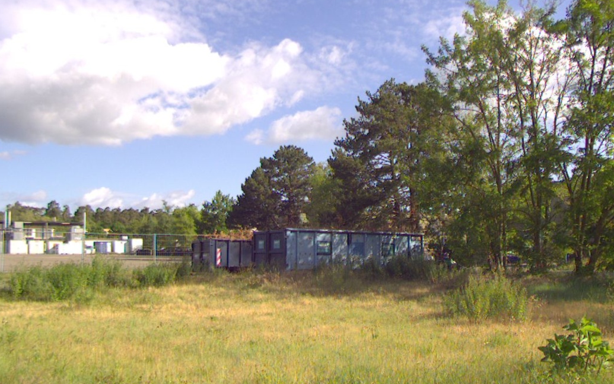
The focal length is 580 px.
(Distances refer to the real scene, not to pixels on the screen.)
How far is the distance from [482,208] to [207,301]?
9731 millimetres

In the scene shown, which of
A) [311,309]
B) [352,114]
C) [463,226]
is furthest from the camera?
[352,114]

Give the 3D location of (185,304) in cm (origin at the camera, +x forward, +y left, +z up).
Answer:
(1298, 272, -243)

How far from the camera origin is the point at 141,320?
10109mm

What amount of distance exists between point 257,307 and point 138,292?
364cm

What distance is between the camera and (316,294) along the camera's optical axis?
15.1 metres

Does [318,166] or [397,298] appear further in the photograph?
[318,166]

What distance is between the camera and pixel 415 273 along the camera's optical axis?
19613 mm

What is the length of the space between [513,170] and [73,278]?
15.1 metres

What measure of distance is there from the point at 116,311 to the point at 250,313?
2.67 metres

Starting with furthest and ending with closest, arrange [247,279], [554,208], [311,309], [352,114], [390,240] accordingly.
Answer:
1. [352,114]
2. [390,240]
3. [554,208]
4. [247,279]
5. [311,309]

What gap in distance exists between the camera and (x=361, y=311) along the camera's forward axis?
1197cm

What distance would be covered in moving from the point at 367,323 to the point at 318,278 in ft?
25.2

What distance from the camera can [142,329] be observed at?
950 centimetres

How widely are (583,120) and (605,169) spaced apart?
7.81ft

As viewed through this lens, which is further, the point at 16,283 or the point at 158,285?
the point at 158,285

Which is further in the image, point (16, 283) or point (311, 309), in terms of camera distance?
point (16, 283)

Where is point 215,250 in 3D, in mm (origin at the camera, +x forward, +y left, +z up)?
(26624, 4212, -2575)

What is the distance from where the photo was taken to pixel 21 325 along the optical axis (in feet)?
29.4

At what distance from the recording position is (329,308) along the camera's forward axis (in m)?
12.0

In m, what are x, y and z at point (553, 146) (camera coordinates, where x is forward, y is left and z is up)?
(17.01, -7.15, 1.24)

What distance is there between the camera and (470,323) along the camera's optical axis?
1026 cm

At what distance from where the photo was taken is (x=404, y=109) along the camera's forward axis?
878 inches
